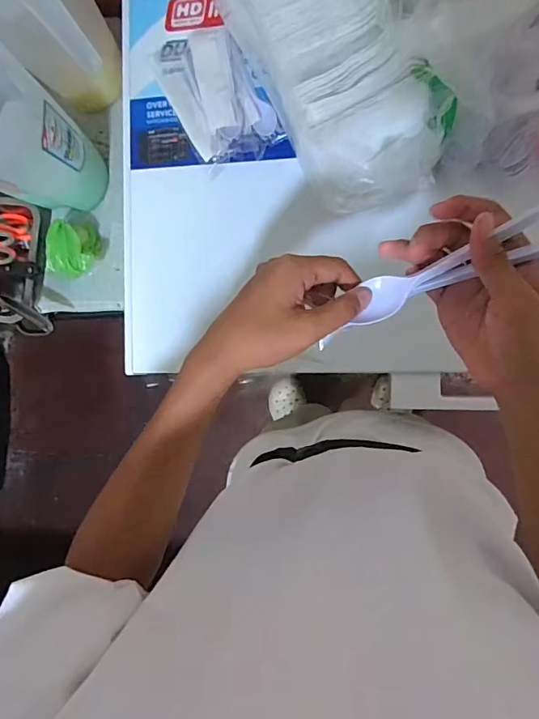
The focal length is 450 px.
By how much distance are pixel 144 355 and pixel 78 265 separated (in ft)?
0.749

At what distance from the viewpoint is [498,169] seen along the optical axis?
506 mm

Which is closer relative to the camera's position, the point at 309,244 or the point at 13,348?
the point at 309,244

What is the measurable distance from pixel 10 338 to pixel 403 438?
4.657ft

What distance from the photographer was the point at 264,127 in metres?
0.556

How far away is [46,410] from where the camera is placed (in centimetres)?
145.4

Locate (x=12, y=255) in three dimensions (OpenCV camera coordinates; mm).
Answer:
(-428, -173, 750)

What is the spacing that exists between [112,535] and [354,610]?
0.606 ft

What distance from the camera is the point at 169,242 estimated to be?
597 millimetres

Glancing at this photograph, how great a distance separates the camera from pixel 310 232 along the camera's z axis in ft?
1.871

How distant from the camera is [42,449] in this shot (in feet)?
4.840

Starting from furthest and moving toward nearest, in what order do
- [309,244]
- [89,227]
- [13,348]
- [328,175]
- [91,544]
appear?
[13,348], [89,227], [309,244], [328,175], [91,544]

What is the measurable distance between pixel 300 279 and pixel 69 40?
51.9 cm

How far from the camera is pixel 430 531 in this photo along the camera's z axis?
1.036 ft

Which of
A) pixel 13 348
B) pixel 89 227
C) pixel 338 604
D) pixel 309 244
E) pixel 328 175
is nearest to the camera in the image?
pixel 338 604

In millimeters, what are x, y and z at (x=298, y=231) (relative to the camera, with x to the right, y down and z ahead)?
(36, -161, 570)

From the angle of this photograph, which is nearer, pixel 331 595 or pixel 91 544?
pixel 331 595

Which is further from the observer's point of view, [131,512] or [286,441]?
[286,441]

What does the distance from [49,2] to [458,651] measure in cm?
74.7

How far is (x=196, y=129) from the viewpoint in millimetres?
564

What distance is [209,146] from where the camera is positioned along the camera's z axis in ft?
1.842

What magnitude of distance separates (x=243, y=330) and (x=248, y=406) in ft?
3.524

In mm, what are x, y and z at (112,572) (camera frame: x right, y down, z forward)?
(-117, 159, 337)
